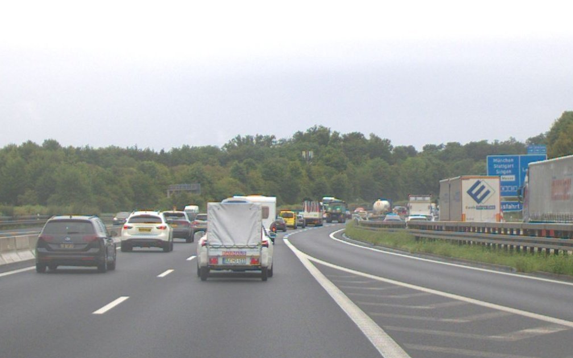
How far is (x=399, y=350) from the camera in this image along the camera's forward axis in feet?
70.6

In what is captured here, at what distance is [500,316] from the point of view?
28.9m

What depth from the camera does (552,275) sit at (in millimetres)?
48621

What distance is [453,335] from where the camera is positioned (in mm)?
24702

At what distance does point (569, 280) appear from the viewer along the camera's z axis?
45996 millimetres

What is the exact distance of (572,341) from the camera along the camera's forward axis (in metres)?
23.5

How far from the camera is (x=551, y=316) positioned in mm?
29130

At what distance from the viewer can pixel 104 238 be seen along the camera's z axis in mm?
48467

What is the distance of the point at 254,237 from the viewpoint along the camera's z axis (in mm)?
43428
